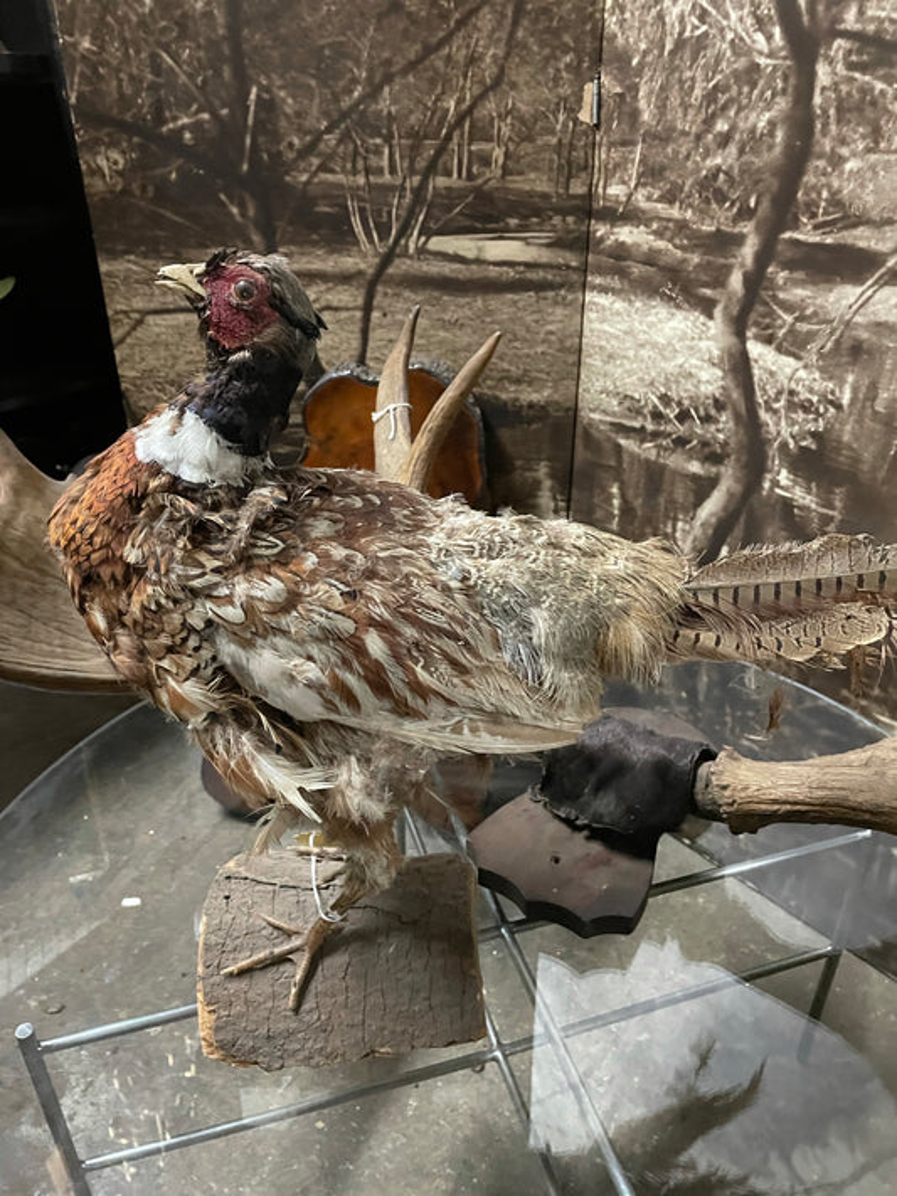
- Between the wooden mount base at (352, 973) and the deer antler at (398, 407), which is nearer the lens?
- Should be the wooden mount base.
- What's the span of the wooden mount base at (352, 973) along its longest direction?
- Roughly 12.2 centimeters at its longest.
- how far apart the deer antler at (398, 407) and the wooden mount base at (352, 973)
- Just about 29.2 centimeters.
